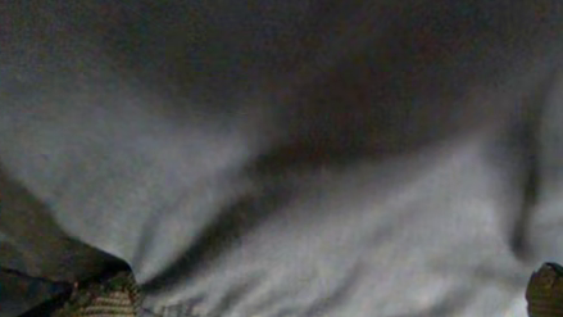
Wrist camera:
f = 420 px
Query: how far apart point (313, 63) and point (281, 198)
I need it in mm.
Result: Roughly 37 millimeters.
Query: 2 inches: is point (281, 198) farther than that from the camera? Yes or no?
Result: Yes
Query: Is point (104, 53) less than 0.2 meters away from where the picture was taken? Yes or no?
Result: Yes
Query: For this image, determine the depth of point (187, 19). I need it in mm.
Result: The depth is 83 millimeters.
